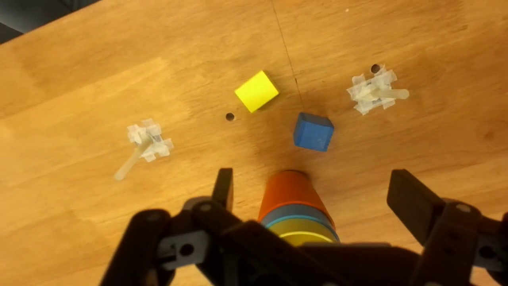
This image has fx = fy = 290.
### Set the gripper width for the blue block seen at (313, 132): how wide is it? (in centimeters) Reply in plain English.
The width of the blue block seen at (313, 132) is 3.8 cm.

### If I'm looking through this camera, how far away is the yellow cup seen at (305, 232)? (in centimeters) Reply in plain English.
The range from the camera to the yellow cup seen at (305, 232) is 22.0 cm.

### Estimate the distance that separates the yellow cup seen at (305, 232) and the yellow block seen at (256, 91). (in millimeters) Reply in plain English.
The yellow block seen at (256, 91) lies at a distance from the yellow cup seen at (305, 232) of about 140 mm.

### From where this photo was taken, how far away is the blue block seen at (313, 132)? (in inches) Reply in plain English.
The depth of the blue block seen at (313, 132) is 11.7 in.

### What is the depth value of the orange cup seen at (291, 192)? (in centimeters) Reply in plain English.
In this image, the depth of the orange cup seen at (291, 192) is roughly 28.3 cm.

